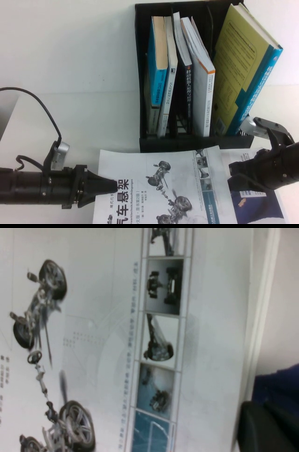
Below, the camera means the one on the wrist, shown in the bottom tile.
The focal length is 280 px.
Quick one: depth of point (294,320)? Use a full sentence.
The distance between the lens and point (294,320) is 11.7 centimeters.

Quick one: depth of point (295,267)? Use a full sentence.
The distance between the lens and point (295,267) is 11.5 centimeters.

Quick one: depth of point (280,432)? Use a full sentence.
The distance between the lens and point (280,432) is 8.9 centimeters.

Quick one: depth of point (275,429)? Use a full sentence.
The distance between the lens and point (275,429) is 9.0 centimeters.

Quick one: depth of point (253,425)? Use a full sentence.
The distance between the lens and point (253,425) is 9.6 centimeters.

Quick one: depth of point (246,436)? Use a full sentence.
The distance between the lens and point (246,436) is 10.6 centimeters.

